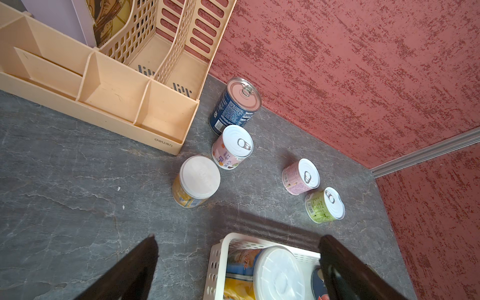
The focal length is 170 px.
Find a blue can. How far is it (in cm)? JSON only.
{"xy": [239, 103], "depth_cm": 34.0}
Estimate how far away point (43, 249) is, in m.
0.204
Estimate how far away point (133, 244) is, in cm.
24.7
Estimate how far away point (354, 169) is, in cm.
69.1
